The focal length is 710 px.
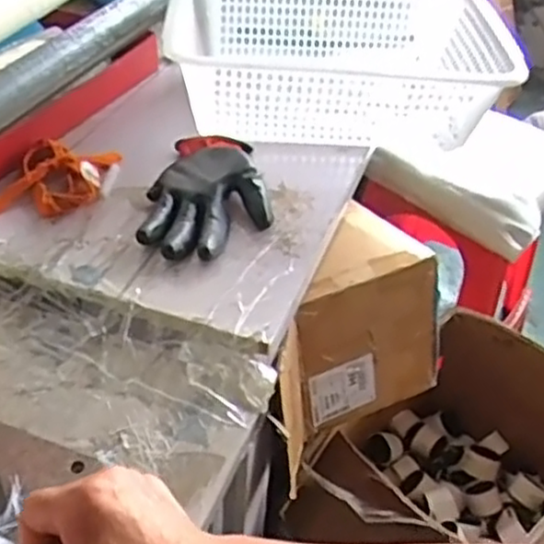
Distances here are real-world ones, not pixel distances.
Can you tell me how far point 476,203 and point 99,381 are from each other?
32.91 inches

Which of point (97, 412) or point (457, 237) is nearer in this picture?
point (97, 412)

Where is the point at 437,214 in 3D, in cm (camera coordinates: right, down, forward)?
(29.7, -10.2, 128.0)

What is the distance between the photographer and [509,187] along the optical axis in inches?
55.72

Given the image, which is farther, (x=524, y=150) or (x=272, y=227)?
(x=524, y=150)

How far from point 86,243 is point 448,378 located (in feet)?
2.600

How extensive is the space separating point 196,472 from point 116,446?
63mm

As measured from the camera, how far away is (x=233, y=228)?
0.696 metres

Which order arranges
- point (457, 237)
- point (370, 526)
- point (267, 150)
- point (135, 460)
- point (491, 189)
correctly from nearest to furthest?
1. point (135, 460)
2. point (267, 150)
3. point (370, 526)
4. point (457, 237)
5. point (491, 189)

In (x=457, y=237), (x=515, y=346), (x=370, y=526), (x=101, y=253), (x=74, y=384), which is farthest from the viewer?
(x=457, y=237)

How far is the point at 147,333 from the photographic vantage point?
585 mm

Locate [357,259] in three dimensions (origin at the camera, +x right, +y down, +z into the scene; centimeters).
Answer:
(10.7, -1.6, 88.6)

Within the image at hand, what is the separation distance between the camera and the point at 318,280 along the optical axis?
2.775 feet

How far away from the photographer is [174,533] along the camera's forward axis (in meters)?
0.388

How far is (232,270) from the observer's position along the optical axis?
645 millimetres

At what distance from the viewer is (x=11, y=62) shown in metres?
0.749

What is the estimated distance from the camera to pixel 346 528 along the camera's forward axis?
90.9 cm

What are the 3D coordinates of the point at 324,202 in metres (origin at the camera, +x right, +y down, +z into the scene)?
(0.054, -0.073, 0.736)

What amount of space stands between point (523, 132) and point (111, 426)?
1.093 metres

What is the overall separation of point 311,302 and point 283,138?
193mm

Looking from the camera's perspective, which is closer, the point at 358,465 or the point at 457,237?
the point at 358,465

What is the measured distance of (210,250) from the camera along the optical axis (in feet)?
2.107

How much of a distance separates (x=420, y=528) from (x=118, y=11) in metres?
0.746
